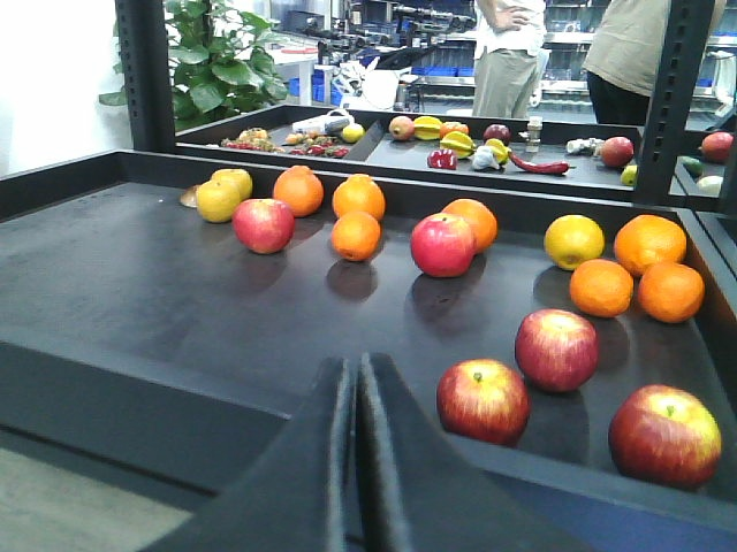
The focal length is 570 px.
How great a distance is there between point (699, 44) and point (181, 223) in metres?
0.890

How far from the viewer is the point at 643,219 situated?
2.757 feet

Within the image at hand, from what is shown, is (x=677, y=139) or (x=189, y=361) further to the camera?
(x=677, y=139)

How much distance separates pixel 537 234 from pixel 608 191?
0.167 m

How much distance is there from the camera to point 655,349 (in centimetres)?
66.4

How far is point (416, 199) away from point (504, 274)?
283mm

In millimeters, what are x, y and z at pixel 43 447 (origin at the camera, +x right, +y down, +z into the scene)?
(-357, 225, 659)

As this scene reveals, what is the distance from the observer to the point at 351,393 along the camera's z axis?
0.114 m

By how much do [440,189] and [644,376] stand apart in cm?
53.4

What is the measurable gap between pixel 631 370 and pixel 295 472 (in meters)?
0.629

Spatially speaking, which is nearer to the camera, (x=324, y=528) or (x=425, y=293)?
(x=324, y=528)

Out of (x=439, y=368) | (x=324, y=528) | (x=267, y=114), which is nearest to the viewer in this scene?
(x=324, y=528)

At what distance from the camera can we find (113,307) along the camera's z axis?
0.728 m

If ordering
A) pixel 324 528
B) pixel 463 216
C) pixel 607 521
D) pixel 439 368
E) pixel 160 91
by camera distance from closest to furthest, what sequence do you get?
pixel 324 528 < pixel 607 521 < pixel 439 368 < pixel 463 216 < pixel 160 91

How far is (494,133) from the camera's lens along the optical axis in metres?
1.640

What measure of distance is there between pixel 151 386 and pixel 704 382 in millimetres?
553

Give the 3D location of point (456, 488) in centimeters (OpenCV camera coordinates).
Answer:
(1.4, 3.2, 7.8)

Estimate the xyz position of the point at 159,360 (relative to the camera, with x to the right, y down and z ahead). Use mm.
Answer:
(-211, 117, 618)

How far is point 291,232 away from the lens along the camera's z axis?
913mm

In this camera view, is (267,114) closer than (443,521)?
No

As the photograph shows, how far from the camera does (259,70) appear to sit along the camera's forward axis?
9.265ft

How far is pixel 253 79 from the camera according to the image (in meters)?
2.608

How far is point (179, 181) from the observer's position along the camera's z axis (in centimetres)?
125.0
